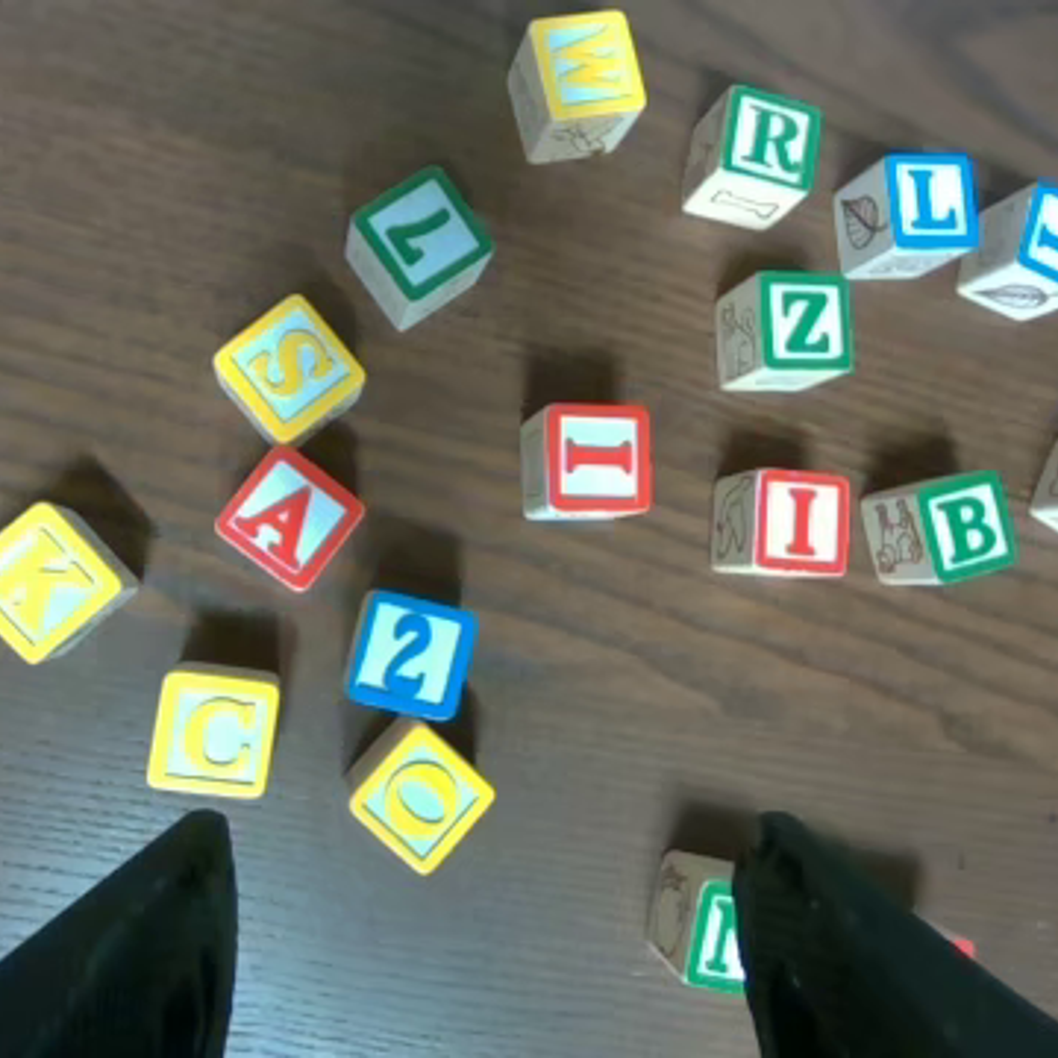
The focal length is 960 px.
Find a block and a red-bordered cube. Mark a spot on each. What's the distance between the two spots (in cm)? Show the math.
Block: pixel (45, 583), depth ≈ 23.8 cm
Red-bordered cube: pixel (292, 512), depth ≈ 25.1 cm
Difference across the image ≈ 6.2 cm
Depth difference = 25.1 − 23.8 = 1.3 cm
Total distance = √(difference across the image² + depth difference²) = √(6.2² + 1.3²) = 6.3 cm
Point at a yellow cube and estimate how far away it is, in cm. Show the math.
Location: (292, 377)
Edge pixels: (250, 325), (326, 419)
Size in pixels = √((326 − 250)² + (419 − 325)²) = 121 px
True size ≈ 3.2 cm
Distance = focal length × true size ÷ size in pixels = 960 × 3.2 ÷ 121 = 25.4 cm
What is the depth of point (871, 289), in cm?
32.2
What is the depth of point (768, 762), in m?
0.305
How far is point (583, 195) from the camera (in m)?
0.304
